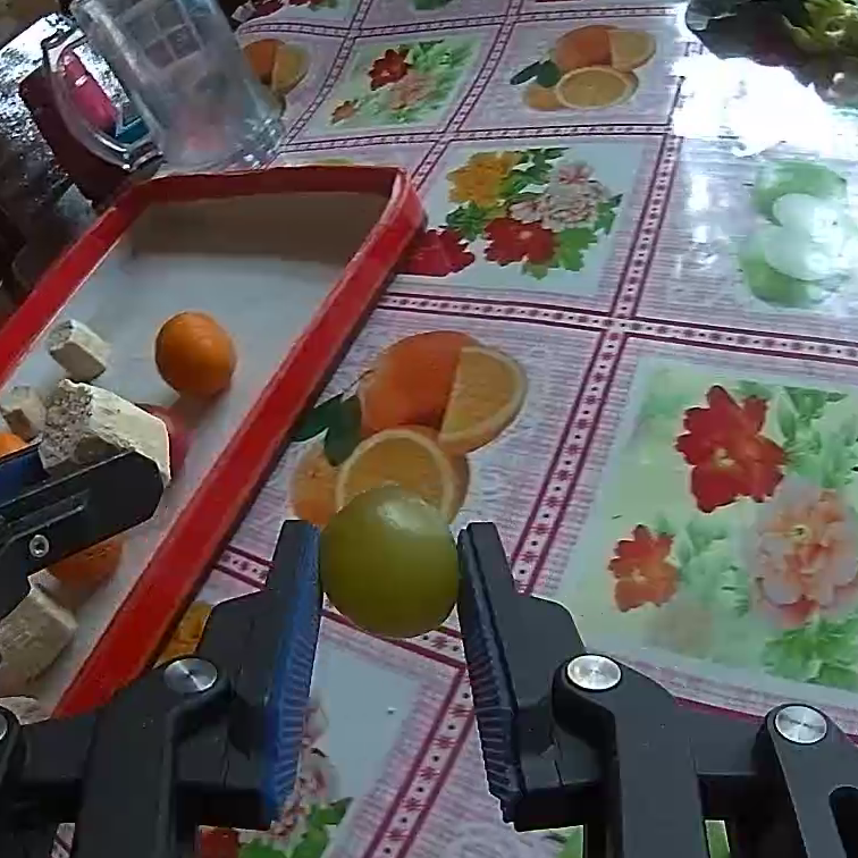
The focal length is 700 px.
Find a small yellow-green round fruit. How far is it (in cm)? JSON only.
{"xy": [387, 545], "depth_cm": 11.0}
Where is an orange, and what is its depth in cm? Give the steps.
Position in the image: (192, 351)
Edge pixels: (195, 311), (195, 396)
Size in pixels = 396 − 311 = 85 px
Real size ≈ 3.4 cm
Distance from the camera = focal length × real size ÷ size in pixels = 700 × 3.4 ÷ 85 = 28.0 cm
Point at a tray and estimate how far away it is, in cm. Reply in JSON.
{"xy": [286, 253], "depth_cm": 33.5}
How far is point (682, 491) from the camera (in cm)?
18.5
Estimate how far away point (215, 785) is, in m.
0.062
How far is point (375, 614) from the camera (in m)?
0.109
